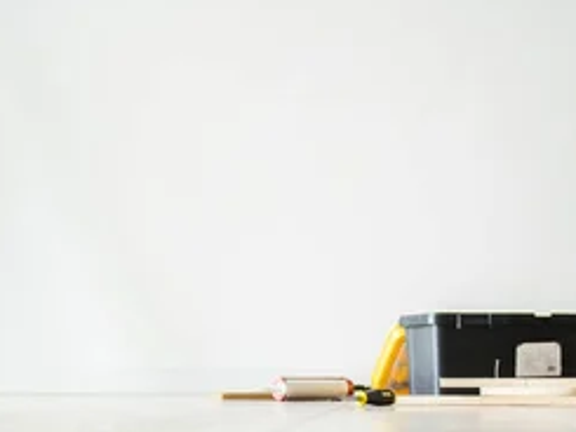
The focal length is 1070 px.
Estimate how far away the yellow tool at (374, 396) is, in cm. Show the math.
Edge pixels: (352, 395), (396, 398)
True span across the view ≈ 10.5 cm
Span in the image = √((396 − 352)² + (398 − 395)²) = 44 px
Distance from the camera = focal length × true span ÷ span in the image = 1070 × 10.5 ÷ 44 = 255.3 cm
